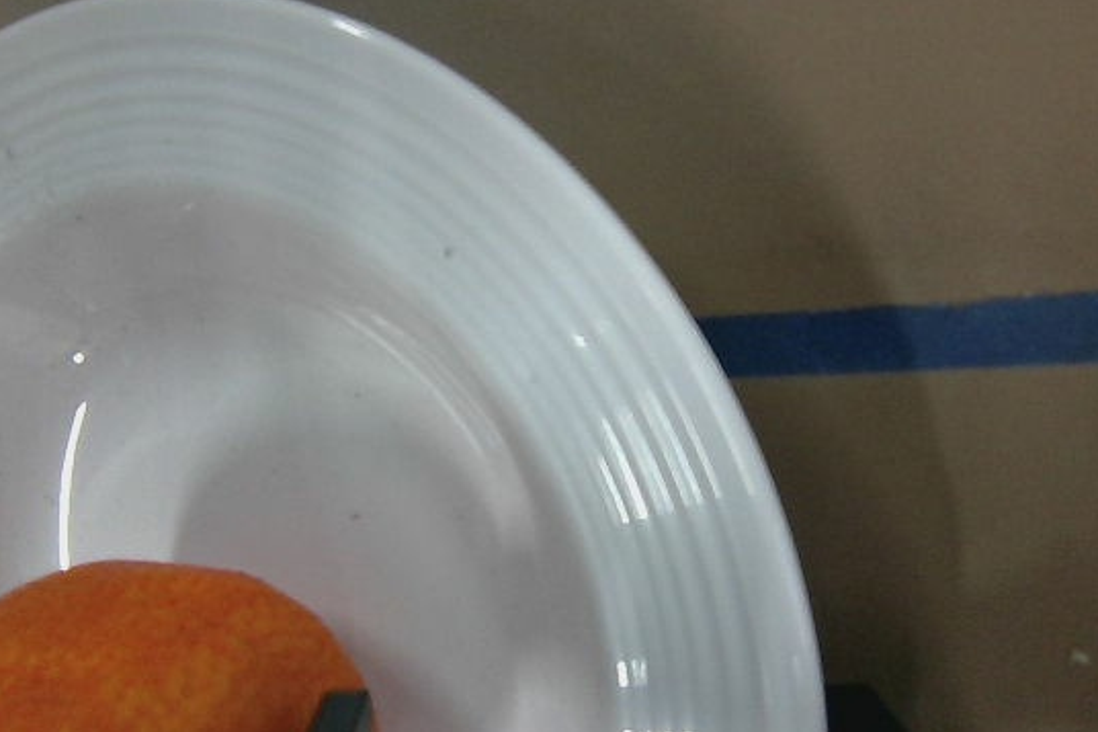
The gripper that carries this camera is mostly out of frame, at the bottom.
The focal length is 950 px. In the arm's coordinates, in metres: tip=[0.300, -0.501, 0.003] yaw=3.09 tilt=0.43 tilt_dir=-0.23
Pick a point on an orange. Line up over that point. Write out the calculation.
Orange: pixel (119, 700)
Spot straight below the gripper: (592, 726)
Gap right in the picture ≈ -0.046 m
Gap up in the picture ≈ 0.018 m
Picture right, in the arm's axes = (cos(yaw), sin(yaw)) = (cos(3.09), sin(3.09)) = (-0.999, 0.052)
Picture up, in the arm's axes = (-sin(yaw), cos(yaw)) = (-0.052, -0.999)
Move = gap right × picture right + gap up × picture up = -0.046 × (-0.999, 0.052) + 0.018 × (-0.052, -0.999) = (0.045, -0.020) m
Goal = tip + move = (0.300, -0.501) + (0.045, -0.020) = (0.345, -0.521) m
Distance to move = √(0.045² + (-0.020)²) = 0.049 m
Already lined up (within 0.02 m)? 0.049 ≥ 0.02, so no
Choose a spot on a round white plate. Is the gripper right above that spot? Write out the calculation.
Round white plate: pixel (228, 290)
Spot straight below the gripper: (592, 726)
Gap right in the picture ≈ -0.062 m
Gap up in the picture ≈ 0.075 m
Picture right, in the arm's axes = (cos(yaw), sin(yaw)) = (cos(3.09), sin(3.09)) = (-0.999, 0.052)
Picture up, in the arm's axes = (-sin(yaw), cos(yaw)) = (-0.052, -0.999)
Move = gap right × picture right + gap up × picture up = -0.062 × (-0.999, 0.052) + 0.075 × (-0.052, -0.999) = (0.058, -0.078) m
Goal = tip + move = (0.300, -0.501) + (0.058, -0.078) = (0.358, -0.579) m
Distance to move = √(0.058² + (-0.078)²) = 0.097 m
Lined up (within 0.02 m)? 0.097 ≥ 0.02, so no
